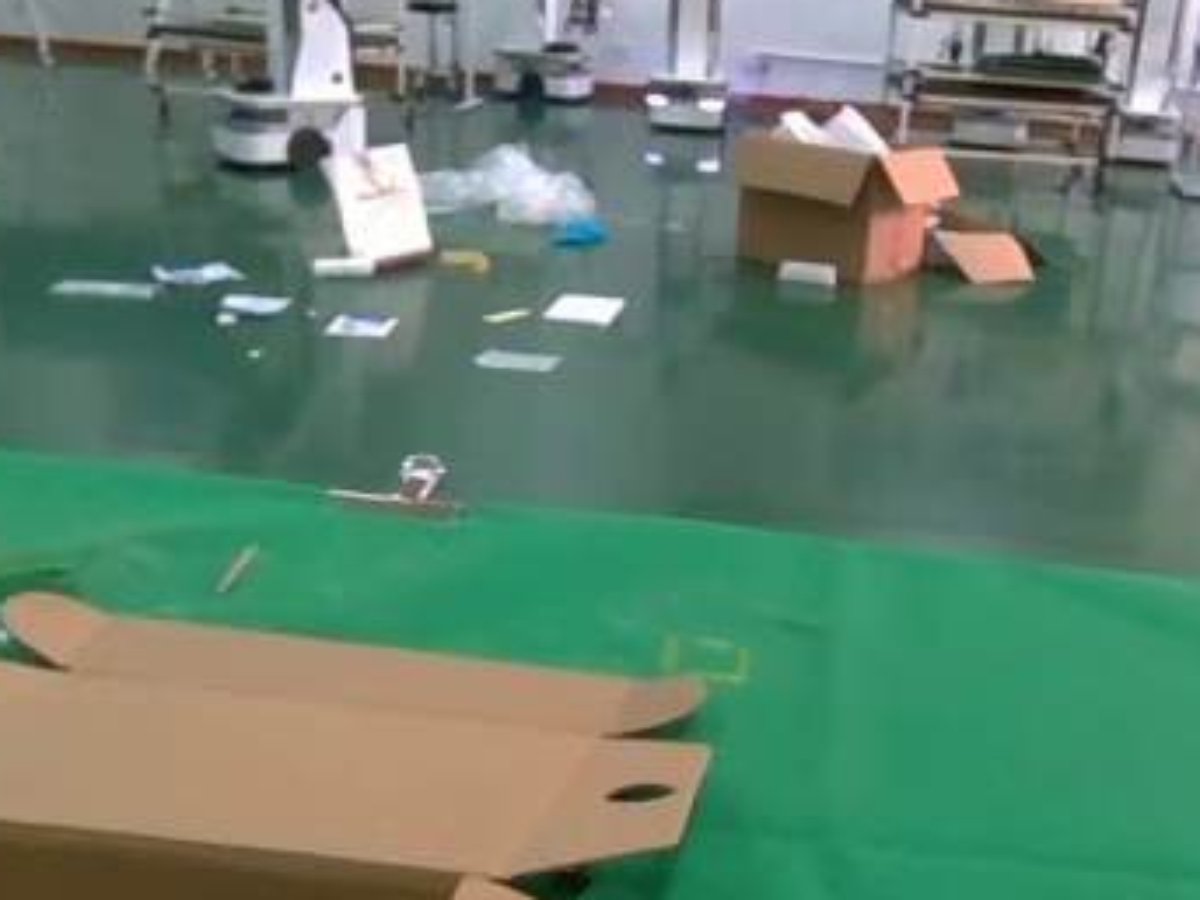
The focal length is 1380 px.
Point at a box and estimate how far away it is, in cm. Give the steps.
Position in the image: (830, 204)
Opposite edges: (740, 202), (924, 220)
Apparent size = sqrt((924 - 740)^2 + (220 - 202)^2) = 185 px
Actual size: about 58.5 cm
Depth = focal length * actual size / apparent size = 1380 * 58.5 / 185 = 436.4 cm
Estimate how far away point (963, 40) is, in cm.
586.8
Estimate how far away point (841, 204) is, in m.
4.154
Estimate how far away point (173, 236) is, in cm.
428.2
